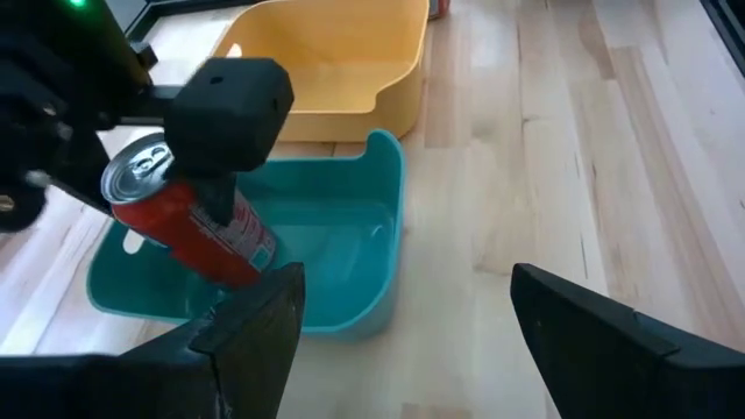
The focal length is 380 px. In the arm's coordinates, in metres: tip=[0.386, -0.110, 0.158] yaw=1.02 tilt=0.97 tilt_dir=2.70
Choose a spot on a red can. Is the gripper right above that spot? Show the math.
Red can: pixel (226, 251)
Spot straight below the gripper: (431, 389)
Offset right in the image ~ -0.132 m
Offset up in the image ~ 0.081 m
Image right, in the arm's axes = (cos(yaw), sin(yaw)) = (cos(1.02), sin(1.02)) = (0.523, 0.852)
Image up, in the arm's axes = (-sin(yaw), cos(yaw)) = (-0.852, 0.523)
Move = offset right * image right + offset up * image up = -0.132 * (0.523, 0.852) + 0.081 * (-0.852, 0.523) = (-0.138, -0.070) m
Target = tip + move = (0.386, -0.110) + (-0.138, -0.070) = (0.248, -0.180) m
Length of the move = sqrt((-0.138)**2 + (-0.070)**2) = 0.155 m
Lined up (within 0.02 m)? 0.155 >= 0.02, so no
